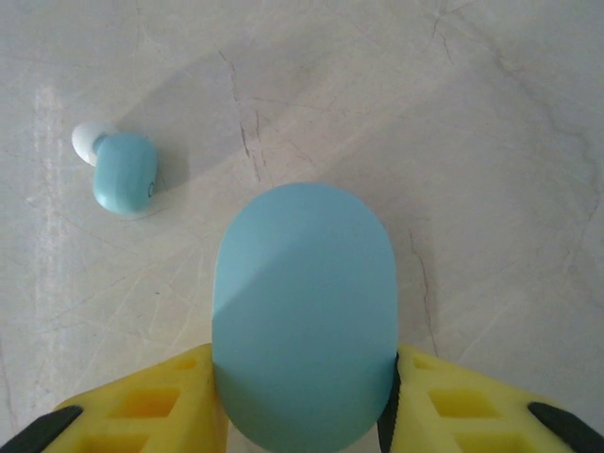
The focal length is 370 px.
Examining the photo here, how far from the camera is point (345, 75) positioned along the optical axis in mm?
109

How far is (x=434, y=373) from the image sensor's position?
2.93 inches

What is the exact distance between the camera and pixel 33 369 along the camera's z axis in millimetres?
102

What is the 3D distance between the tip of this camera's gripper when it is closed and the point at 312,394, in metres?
0.015

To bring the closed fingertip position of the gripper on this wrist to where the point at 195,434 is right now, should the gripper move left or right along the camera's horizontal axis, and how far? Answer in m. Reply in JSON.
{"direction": "left", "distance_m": 0.019}

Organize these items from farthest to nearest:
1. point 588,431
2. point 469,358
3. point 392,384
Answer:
1. point 469,358
2. point 392,384
3. point 588,431

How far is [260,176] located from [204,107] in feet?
0.085

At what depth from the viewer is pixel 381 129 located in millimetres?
108

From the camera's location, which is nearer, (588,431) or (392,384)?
(588,431)

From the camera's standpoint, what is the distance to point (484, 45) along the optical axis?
0.363 ft

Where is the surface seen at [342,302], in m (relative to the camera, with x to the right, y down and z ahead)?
(0.010, 0.016, 0.079)

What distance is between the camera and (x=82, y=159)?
0.347ft

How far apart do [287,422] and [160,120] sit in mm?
86

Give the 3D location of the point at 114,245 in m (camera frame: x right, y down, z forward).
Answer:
(-0.052, 0.005, 0.105)

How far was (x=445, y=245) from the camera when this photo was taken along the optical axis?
10.7 centimetres

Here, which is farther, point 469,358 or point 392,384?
point 469,358

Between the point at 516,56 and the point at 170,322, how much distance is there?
129 millimetres

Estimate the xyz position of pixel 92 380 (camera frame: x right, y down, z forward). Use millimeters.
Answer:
(-57, 43, 103)

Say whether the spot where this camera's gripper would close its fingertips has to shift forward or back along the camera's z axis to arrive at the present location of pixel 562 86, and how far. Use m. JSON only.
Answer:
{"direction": "forward", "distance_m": 0.018}

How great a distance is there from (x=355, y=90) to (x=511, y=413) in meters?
0.088

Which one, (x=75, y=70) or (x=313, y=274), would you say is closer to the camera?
(x=313, y=274)

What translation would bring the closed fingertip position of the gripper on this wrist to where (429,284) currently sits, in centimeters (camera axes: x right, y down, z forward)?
(3.7, -1.9, 1.4)

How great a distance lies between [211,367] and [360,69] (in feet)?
0.296

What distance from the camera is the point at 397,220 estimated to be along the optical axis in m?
0.107

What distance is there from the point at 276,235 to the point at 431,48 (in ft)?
0.253

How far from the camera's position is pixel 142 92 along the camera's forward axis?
107 mm

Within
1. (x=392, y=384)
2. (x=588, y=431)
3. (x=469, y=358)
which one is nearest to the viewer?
(x=588, y=431)
